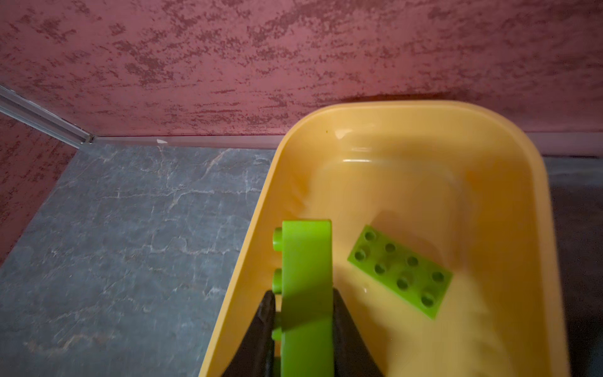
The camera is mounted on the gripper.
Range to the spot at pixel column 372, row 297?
Approx. 16.7 cm

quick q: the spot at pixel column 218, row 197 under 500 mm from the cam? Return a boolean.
True

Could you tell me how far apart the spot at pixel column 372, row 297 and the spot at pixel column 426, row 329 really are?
Approx. 3.8 cm

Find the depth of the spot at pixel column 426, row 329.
Approx. 14.9 cm

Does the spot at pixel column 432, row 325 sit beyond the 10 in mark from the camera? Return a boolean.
False

